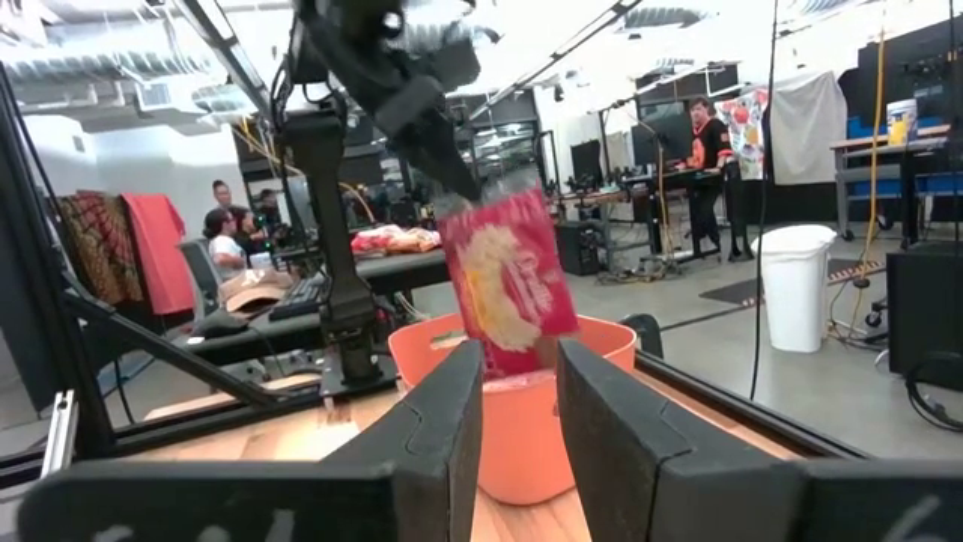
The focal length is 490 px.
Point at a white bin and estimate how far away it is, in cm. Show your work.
Location: (798, 243)
Edge pixels: (788, 349), (800, 227)
Apparent size = sqrt((800 - 788)^2 + (349 - 227)^2) = 123 px
Physical size ≈ 66.1 cm
Depth = focal length * physical size / apparent size = 490 * 66.1 / 123 = 263.3 cm
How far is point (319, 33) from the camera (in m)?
0.416
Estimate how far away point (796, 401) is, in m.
2.039
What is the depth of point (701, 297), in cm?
354.9
